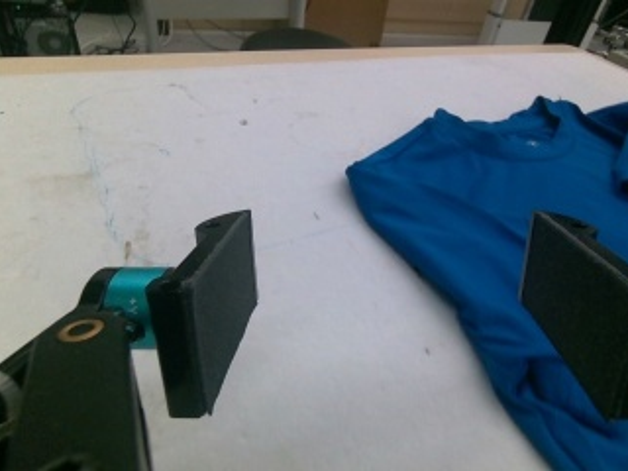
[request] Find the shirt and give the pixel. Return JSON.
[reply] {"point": [521, 183]}
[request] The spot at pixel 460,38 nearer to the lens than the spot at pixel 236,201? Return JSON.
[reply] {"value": false}
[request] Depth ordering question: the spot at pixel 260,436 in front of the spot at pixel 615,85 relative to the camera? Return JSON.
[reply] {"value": true}
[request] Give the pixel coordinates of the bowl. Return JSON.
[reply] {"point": null}
